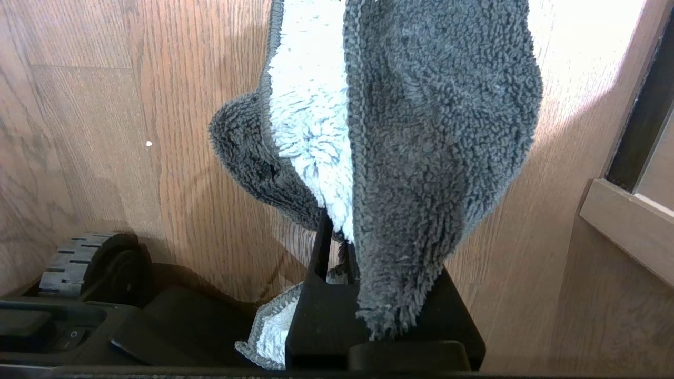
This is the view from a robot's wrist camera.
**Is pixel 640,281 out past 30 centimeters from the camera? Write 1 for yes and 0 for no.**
1

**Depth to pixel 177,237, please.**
51.5 centimeters

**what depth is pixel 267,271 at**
53.6 centimeters

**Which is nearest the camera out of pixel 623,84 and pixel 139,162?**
Pixel 623,84

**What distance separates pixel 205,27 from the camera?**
40.3 centimeters

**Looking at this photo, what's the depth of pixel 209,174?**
47.5 centimeters

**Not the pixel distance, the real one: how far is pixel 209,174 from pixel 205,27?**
18.7 centimeters

